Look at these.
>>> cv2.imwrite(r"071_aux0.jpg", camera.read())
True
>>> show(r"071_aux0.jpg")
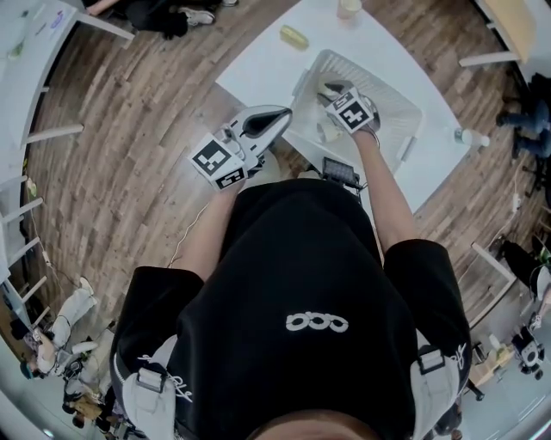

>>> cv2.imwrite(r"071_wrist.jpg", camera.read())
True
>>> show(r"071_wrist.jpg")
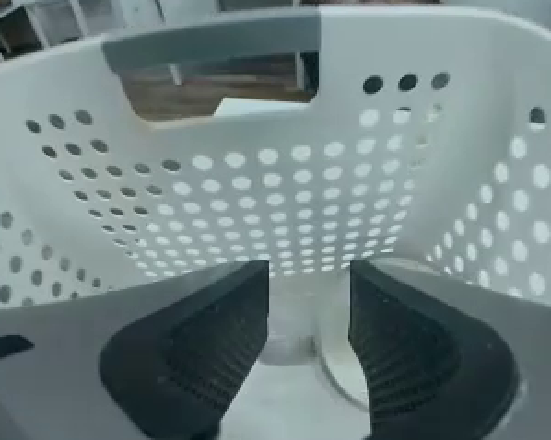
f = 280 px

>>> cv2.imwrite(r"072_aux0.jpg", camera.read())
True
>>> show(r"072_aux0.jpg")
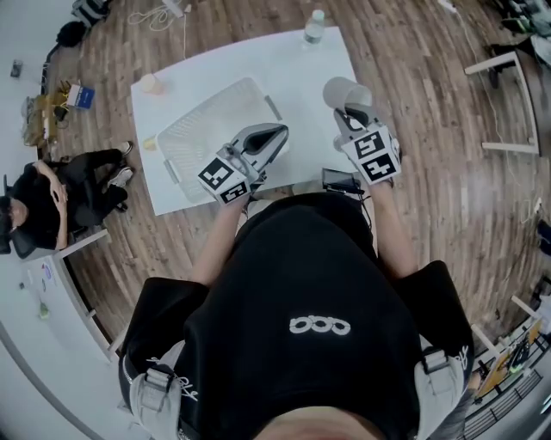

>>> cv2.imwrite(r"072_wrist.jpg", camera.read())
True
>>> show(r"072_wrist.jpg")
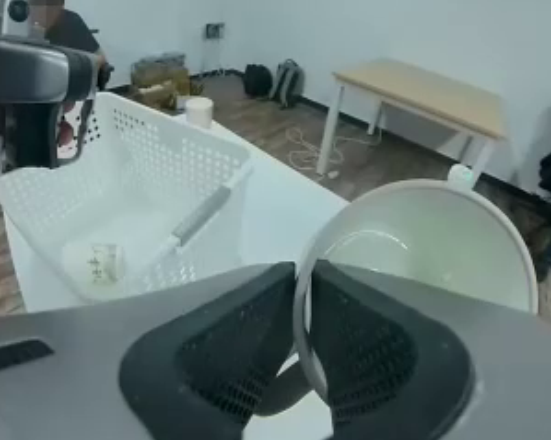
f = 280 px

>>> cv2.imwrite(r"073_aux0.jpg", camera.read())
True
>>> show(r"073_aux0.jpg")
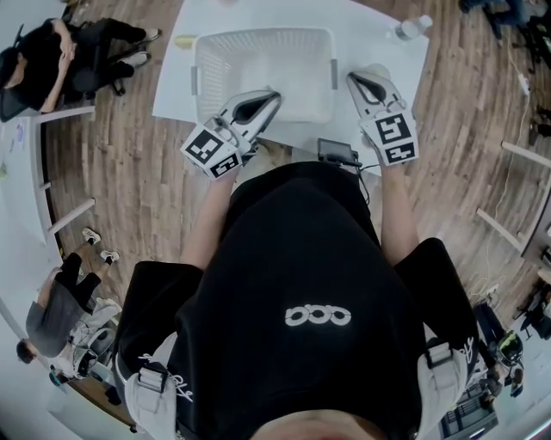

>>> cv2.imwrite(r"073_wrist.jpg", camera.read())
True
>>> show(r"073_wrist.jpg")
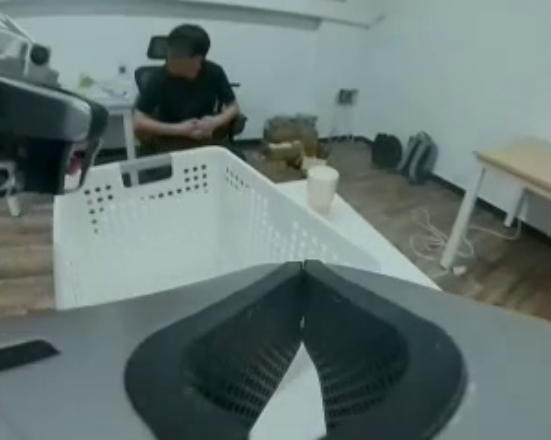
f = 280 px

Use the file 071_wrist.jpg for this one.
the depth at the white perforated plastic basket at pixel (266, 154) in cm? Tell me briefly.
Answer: 12.4 cm from the camera.
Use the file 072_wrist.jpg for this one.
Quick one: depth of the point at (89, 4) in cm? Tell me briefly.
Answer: The depth is 173.0 cm.
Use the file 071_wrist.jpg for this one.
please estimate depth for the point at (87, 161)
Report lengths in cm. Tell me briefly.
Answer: Somewhere near 12.7 cm.
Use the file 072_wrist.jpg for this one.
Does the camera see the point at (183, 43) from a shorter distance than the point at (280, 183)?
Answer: No.
